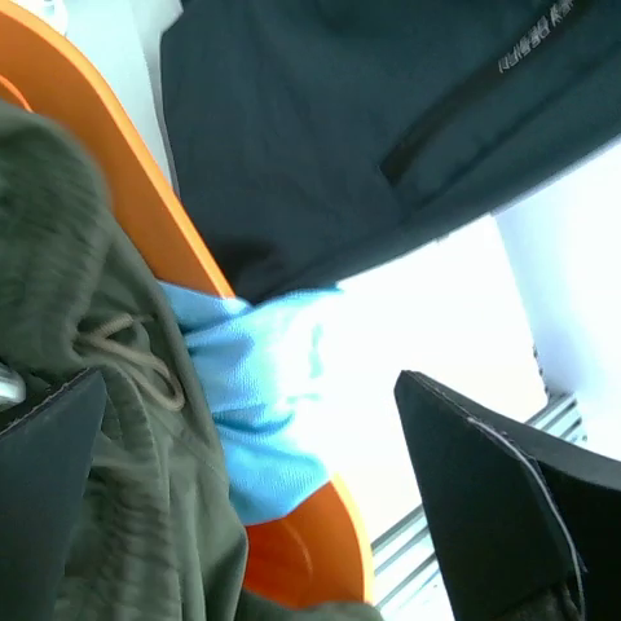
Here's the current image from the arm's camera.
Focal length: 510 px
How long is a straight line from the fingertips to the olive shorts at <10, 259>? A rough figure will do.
approx 5 in

